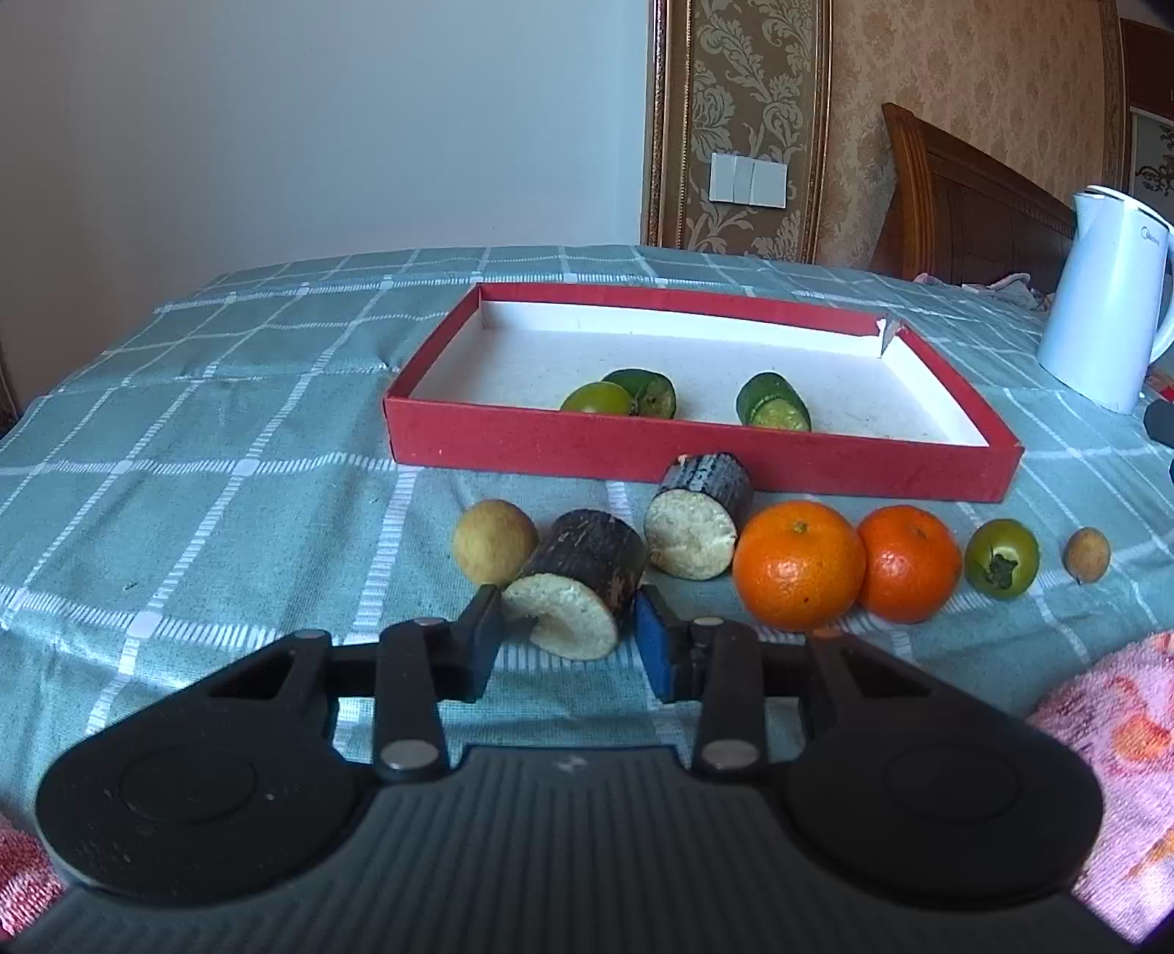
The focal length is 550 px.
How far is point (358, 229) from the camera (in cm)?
77.3
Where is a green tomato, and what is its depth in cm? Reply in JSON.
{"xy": [1000, 551], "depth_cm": 16.2}
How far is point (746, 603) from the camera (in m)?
0.164
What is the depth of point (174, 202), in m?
0.633
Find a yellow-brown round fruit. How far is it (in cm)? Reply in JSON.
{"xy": [495, 538], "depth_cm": 17.1}
